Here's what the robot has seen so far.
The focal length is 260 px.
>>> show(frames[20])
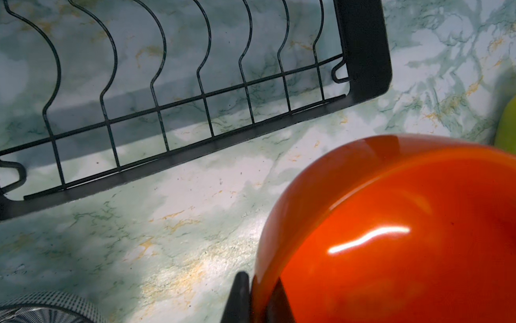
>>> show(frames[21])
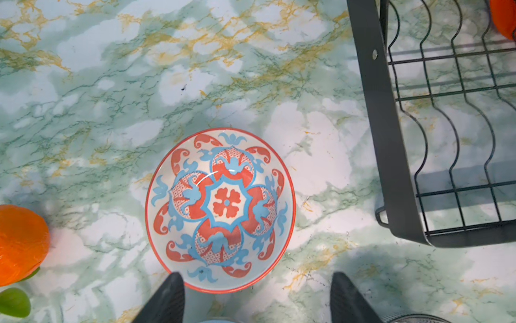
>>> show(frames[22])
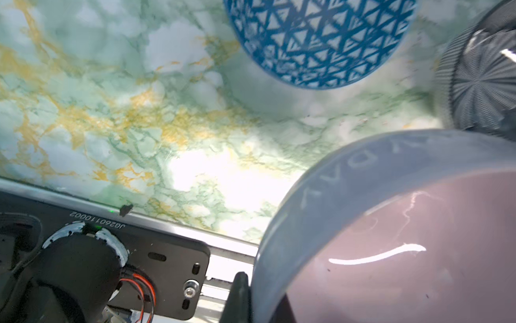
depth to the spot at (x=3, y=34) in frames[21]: 11.2 inches
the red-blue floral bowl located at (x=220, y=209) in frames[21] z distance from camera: 10.5 inches
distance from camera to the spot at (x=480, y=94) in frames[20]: 13.4 inches
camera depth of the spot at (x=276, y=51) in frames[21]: 11.6 inches
